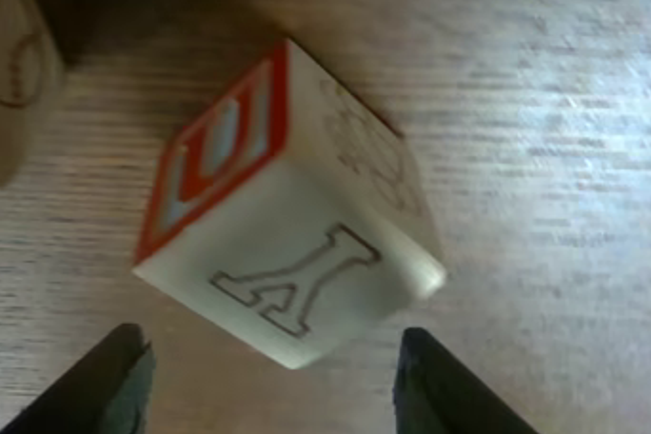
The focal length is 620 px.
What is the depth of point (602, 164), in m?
0.107
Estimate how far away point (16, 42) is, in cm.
8.2
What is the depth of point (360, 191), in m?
0.074
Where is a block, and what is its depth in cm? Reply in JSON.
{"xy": [288, 244], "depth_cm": 7.5}
